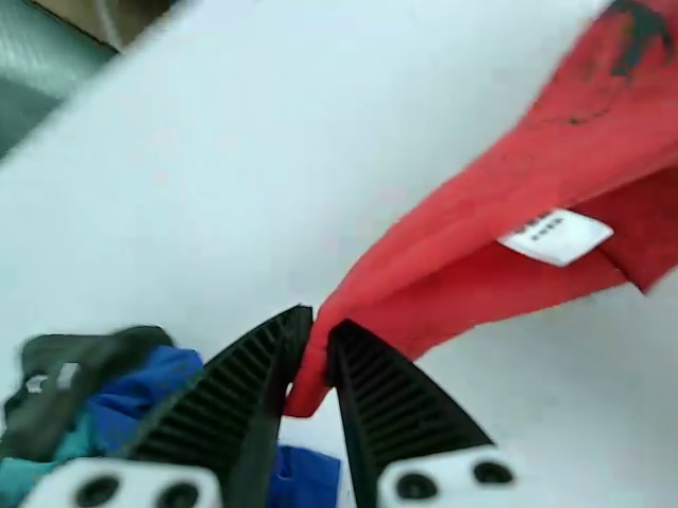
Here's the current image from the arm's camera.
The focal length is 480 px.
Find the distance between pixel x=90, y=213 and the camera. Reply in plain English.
Pixel x=90, y=213 has a depth from the camera of 445 millimeters.

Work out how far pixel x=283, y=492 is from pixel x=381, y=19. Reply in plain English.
The distance of pixel x=283, y=492 from pixel x=381, y=19 is about 348 millimeters.

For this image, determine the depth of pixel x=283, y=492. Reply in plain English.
Pixel x=283, y=492 lies at roughly 328 millimeters from the camera.

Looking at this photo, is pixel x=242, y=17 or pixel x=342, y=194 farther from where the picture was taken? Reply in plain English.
Seen from the camera, of pixel x=242, y=17 and pixel x=342, y=194 the further one is pixel x=242, y=17.

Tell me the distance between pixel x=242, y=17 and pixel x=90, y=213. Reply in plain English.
The vector from pixel x=242, y=17 to pixel x=90, y=213 has a length of 223 millimeters.

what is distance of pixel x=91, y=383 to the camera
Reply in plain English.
The picture puts pixel x=91, y=383 at a depth of 332 millimeters.

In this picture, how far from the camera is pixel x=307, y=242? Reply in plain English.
The distance between the lens and pixel x=307, y=242 is 360 millimeters.

